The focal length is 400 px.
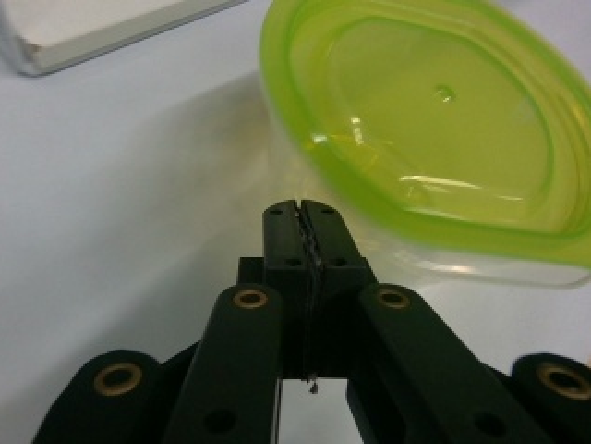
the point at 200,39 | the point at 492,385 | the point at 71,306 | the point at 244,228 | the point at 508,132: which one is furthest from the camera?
the point at 508,132

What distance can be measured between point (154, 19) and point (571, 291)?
0.678 ft

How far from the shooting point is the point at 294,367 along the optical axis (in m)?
0.081

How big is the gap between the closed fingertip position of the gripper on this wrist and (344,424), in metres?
0.056

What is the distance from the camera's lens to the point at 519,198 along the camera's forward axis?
0.608ft

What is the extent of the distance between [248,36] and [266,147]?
6.6 cm

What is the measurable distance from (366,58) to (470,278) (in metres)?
0.109

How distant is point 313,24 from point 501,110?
10.4 cm

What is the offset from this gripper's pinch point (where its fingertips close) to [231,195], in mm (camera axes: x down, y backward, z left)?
(-16, -33, 24)

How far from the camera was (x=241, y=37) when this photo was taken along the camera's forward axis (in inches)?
7.37

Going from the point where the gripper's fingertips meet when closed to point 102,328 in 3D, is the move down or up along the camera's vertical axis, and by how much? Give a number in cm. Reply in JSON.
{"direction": "down", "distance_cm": 2.5}

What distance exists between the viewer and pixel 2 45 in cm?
14.2

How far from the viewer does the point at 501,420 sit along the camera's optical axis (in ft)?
0.165

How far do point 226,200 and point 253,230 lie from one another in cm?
1.5

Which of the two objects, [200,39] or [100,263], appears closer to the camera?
[100,263]

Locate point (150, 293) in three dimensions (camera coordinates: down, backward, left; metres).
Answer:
(0.022, -0.121, 0.045)

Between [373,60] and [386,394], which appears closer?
[386,394]

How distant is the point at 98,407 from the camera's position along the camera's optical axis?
0.050 metres

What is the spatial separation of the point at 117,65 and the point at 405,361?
0.158m

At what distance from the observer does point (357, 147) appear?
0.546 ft

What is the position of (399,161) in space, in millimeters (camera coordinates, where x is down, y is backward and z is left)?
(-25, -171, -43)

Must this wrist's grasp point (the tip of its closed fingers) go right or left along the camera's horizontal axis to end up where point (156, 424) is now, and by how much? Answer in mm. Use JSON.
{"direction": "left", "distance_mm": 19}

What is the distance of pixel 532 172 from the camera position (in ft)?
0.641

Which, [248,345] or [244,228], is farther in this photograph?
[244,228]

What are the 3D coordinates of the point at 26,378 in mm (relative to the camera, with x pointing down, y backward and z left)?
(42, -100, 72)

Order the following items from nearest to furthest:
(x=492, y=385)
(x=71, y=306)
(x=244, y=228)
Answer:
(x=492, y=385), (x=71, y=306), (x=244, y=228)

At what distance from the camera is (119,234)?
12.6cm
